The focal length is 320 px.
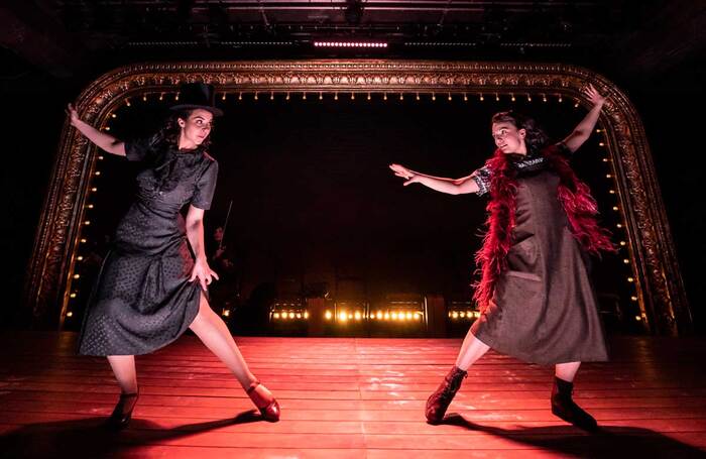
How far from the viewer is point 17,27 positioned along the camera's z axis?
3.21m

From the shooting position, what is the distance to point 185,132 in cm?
133

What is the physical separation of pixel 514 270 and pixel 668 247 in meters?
3.77

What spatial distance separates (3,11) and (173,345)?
11.4 feet

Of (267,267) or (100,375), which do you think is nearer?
(100,375)

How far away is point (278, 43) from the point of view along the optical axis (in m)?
4.08

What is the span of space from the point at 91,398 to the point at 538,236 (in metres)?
2.16

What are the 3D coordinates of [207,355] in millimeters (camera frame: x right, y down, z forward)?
(-1061, 918, 2334)

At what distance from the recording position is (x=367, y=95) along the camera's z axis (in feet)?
15.2

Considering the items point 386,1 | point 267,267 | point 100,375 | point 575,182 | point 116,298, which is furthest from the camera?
point 267,267

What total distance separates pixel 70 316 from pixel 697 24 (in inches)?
289

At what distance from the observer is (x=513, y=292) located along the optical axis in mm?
1271

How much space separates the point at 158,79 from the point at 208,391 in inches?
169

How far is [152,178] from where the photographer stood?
1.23 m

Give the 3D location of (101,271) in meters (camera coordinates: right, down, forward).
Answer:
(-0.94, 0.16, 1.20)

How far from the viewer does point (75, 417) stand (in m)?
1.34

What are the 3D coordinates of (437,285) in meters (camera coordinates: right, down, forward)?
(1.25, 0.84, 4.75)

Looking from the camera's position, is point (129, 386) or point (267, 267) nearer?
point (129, 386)

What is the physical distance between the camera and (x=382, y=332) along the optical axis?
4578 mm

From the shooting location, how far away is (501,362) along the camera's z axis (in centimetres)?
220

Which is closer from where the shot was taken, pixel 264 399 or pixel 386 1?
pixel 264 399

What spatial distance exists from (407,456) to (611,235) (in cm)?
429

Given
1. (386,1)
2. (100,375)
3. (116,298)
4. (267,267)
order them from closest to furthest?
(116,298), (100,375), (386,1), (267,267)
